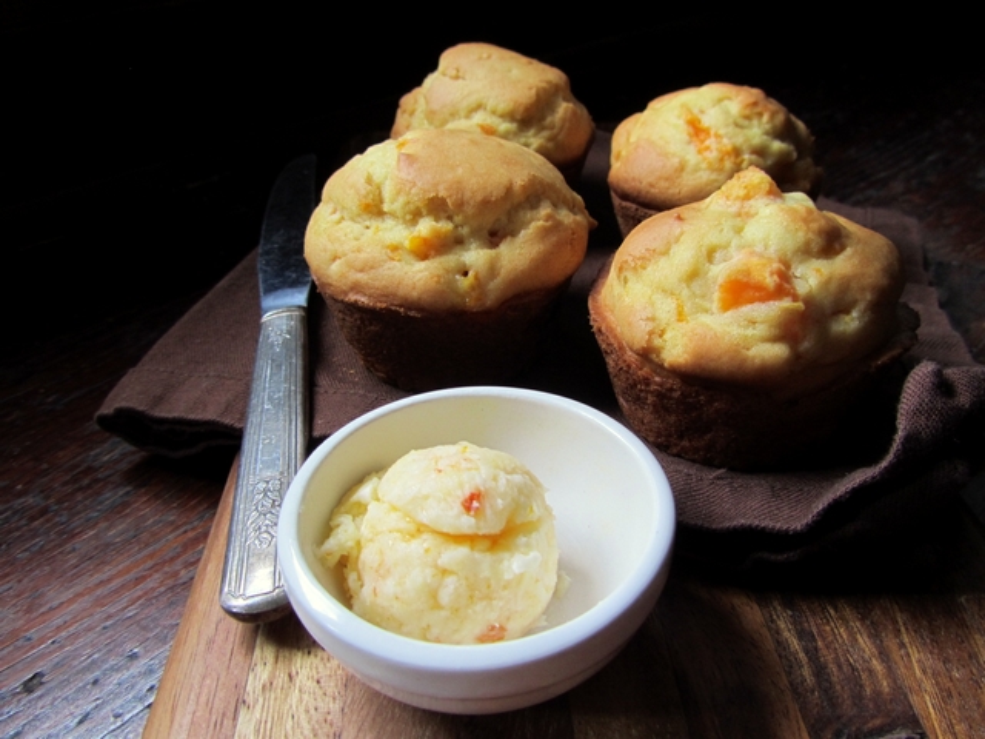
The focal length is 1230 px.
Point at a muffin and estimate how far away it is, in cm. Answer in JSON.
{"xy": [747, 322], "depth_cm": 31.6}
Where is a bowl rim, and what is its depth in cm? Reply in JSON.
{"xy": [471, 653], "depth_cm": 25.3}
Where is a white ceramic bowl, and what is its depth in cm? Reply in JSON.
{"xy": [588, 541], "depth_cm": 30.2}
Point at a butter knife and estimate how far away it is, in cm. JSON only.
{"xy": [274, 404], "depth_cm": 34.9}
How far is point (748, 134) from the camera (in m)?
0.399
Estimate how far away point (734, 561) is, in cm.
30.7
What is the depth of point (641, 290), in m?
0.333
